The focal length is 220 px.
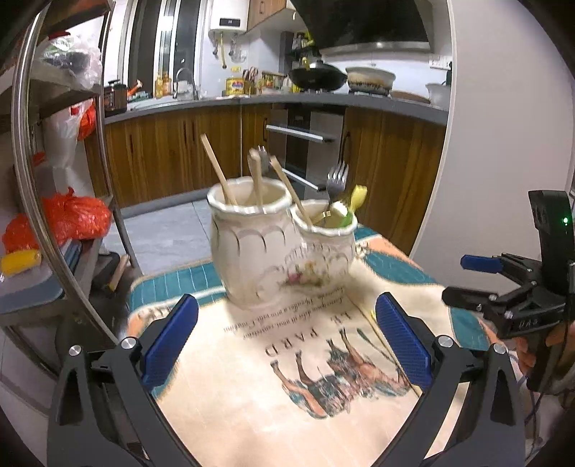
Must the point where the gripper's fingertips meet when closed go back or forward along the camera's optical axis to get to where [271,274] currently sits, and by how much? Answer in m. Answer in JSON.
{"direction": "forward", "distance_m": 0.084}

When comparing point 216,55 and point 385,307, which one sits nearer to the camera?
point 385,307

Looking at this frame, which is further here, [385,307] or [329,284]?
[329,284]

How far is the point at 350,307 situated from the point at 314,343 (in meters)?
0.07

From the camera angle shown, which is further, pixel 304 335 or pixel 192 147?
pixel 192 147

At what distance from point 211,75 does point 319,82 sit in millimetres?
1203

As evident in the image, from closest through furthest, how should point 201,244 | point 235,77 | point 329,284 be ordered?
point 329,284, point 201,244, point 235,77

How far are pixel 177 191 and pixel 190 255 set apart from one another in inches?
26.66

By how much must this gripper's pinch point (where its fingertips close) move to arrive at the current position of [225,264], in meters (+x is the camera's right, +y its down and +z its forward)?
(-0.056, -0.007, 0.078)

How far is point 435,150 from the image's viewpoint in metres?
0.45

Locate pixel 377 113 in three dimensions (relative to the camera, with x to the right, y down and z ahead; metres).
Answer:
(0.293, -0.385, 0.576)

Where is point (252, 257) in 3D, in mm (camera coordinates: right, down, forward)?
(-29, 20, 200)

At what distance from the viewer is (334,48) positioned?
3.557ft

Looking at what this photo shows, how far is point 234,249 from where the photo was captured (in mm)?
197

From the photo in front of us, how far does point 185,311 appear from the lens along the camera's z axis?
0.318 feet

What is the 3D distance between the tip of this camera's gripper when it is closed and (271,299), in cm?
12.4

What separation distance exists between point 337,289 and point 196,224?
1272 millimetres

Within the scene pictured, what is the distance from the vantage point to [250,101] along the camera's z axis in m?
1.25

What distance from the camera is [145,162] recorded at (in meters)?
1.28

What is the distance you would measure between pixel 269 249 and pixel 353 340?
0.14 m

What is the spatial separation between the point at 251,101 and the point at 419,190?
1185 mm

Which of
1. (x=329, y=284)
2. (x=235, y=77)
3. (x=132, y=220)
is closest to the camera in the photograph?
(x=329, y=284)

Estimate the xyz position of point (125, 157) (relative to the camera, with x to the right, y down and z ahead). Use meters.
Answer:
(-1.099, -0.543, 1.170)

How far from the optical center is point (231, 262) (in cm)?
20.4

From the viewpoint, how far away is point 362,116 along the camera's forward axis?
0.63 m

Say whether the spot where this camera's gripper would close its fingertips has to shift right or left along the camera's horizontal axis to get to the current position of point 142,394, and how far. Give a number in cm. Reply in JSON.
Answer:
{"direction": "left", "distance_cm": 4.0}

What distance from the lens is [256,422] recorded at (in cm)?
13.9
